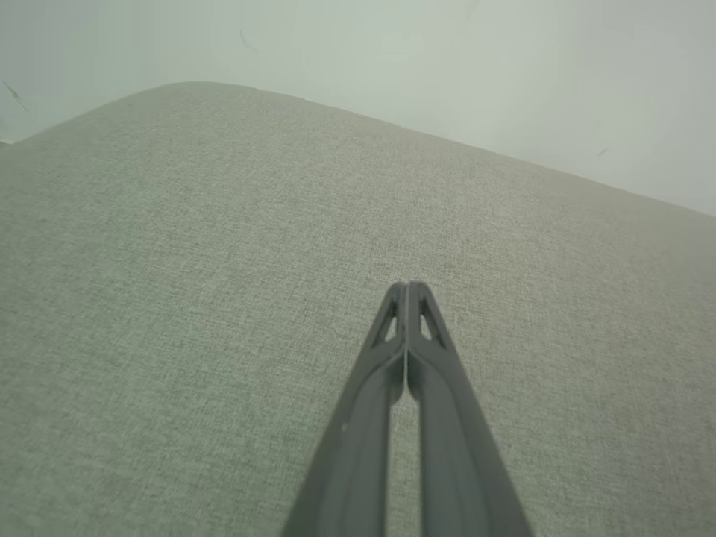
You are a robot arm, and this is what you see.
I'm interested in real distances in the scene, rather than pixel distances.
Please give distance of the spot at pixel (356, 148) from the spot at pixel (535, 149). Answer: 0.377 m.
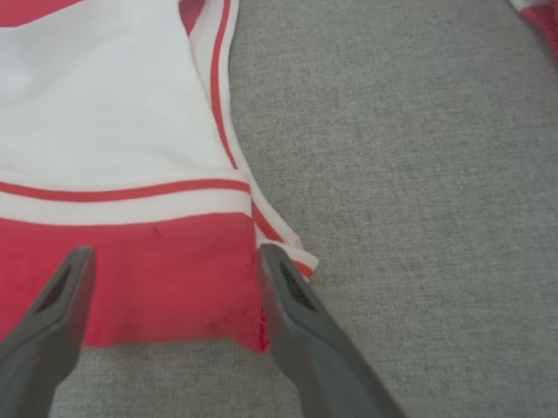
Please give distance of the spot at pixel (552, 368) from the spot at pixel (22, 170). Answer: 0.187 m.
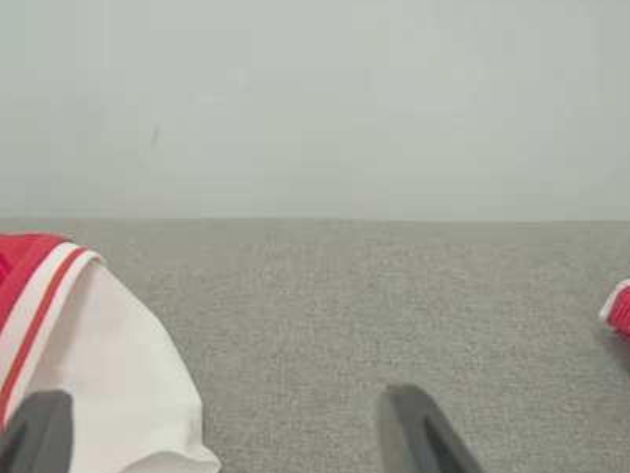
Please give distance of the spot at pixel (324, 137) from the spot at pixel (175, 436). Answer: 0.377 m.
